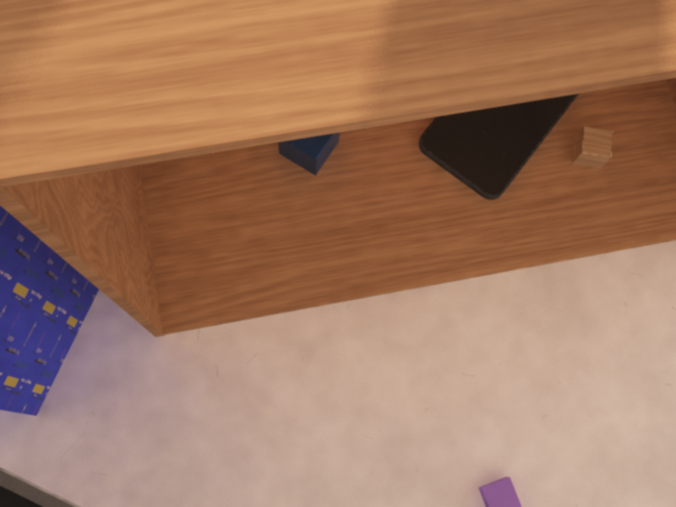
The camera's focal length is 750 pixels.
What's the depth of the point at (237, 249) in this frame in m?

0.561 m

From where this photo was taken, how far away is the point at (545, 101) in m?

0.597 m

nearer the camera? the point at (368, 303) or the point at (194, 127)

The point at (194, 127)

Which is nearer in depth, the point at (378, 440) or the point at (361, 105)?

The point at (361, 105)

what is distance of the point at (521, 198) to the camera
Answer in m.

0.583 m

